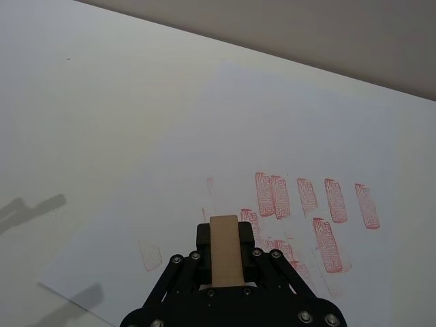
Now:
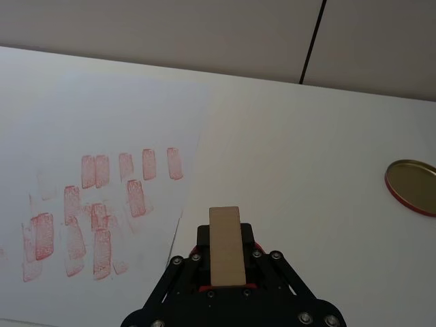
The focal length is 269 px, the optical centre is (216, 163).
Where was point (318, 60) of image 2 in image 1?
out of view
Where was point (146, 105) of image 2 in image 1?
[319, 120]
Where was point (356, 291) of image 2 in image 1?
out of view
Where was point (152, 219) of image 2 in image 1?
[353, 281]
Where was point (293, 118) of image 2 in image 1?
out of view
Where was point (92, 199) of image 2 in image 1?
[274, 233]
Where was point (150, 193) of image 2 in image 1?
[343, 243]
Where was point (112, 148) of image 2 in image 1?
[288, 169]
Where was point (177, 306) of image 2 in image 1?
on the gripper
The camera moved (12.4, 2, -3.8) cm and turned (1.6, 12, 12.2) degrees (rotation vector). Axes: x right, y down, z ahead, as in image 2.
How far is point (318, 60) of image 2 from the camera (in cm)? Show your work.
Same point in image 1: out of view, so can't triangulate
Depth: about 36.4 cm
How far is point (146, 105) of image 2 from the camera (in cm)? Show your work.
Same point in image 1: (319, 120)
Lens distortion: small
Corrected for the turn = (319, 120) rotated by (-1.6, -12, -12.2) degrees = (249, 116)
Parallax in x = 249 - 146 = 103 px
Pixels from centre = 249 - 216 = 33 px
Depth = (focal length * move right - pixels from centre * move ahead) / parallax = (269 * 12.4 - 33 * (-3.8)) / 103 = (3335.6 - (-125.4)) / 103 = 3461 / 103 = 33.6 cm
